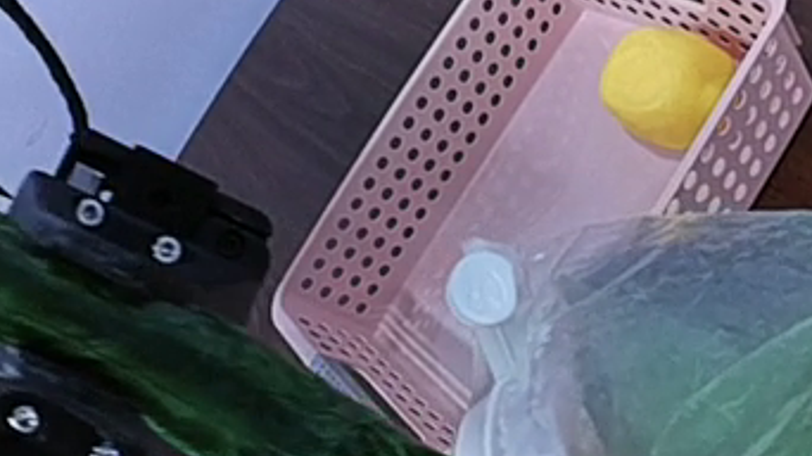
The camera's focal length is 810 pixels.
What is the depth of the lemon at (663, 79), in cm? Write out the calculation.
True span ≈ 6.3 cm
Edge pixels: (631, 134), (691, 34)
Span in pixels = √((691 − 631)² + (134 − 34)²) = 117 px
Depth = focal length × true span / span in pixels = 810 × 6.3 / 117 = 43.6 cm
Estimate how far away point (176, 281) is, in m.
0.189
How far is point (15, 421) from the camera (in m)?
0.165
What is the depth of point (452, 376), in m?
0.490
